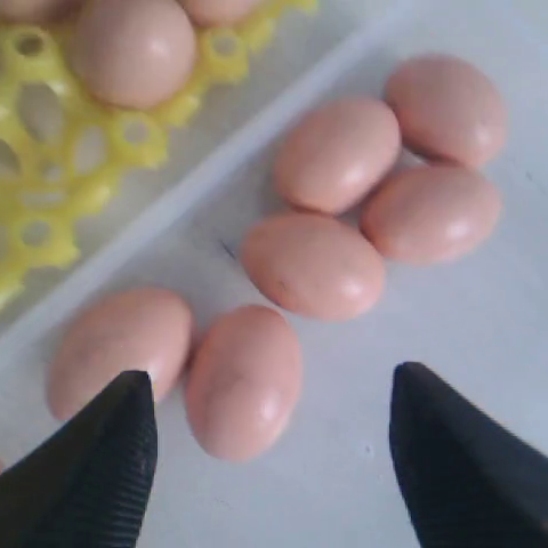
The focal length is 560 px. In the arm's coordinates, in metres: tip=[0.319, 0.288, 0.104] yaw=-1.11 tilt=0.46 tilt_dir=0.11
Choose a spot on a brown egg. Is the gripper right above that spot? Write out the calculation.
Brown egg: at (244, 383)
Where the gripper would land: (225, 361)
Gap right in the picture: about 0.006 m
Gap up in the picture: about -0.008 m
Picture right, in the arm's axes = (cos(yaw), sin(yaw)) = (cos(-1.11), sin(-1.11)) = (0.445, -0.896)
Picture up, in the arm's axes = (-sin(yaw), cos(yaw)) = (0.896, 0.445)
Move = gap right * picture right + gap up * picture up = 0.006 * (0.445, -0.896) + (-0.008) * (0.896, 0.445) = (-0.004, -0.009) m
New position = tip + move = (0.319, 0.288) + (-0.004, -0.009) = (0.315, 0.279) m
Distance to move = sqrt((-0.004)^2 + (-0.009)^2) = 0.010 m
Lined up (within 0.02 m)? 0.010 < 0.02, so yes
